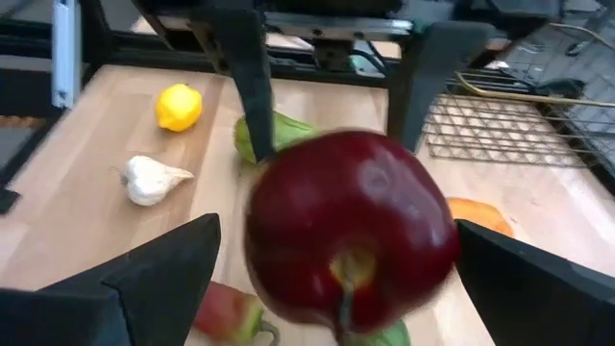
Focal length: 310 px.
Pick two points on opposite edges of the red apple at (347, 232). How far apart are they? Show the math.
Actual span ≈ 6.1 cm
Opposite edges: (248, 267), (445, 199)
Span in pixels = √((445 − 248)² + (267 − 199)²) = 208 px
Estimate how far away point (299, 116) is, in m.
0.446
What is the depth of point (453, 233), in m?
0.088
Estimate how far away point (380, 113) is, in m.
0.473
